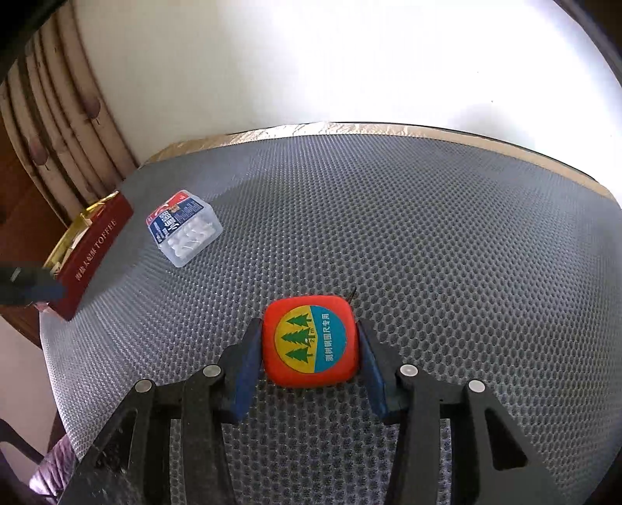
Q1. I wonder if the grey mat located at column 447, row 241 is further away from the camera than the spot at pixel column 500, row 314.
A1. yes

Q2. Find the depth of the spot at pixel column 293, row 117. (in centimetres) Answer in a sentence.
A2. In this image, the depth of the spot at pixel column 293, row 117 is roughly 38.6 centimetres.

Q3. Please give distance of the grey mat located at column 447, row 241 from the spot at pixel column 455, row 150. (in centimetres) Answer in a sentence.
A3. Going straight from the grey mat located at column 447, row 241 to the spot at pixel column 455, row 150 covers 15.5 centimetres.

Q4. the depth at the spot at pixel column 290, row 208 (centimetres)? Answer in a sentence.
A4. Seen from the camera, the spot at pixel column 290, row 208 lies at a depth of 19.9 centimetres.

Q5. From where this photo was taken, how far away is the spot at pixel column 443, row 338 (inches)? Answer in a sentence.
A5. In camera coordinates, the spot at pixel column 443, row 338 has a depth of 4.1 inches.

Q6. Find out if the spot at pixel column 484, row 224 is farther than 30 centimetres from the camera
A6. no

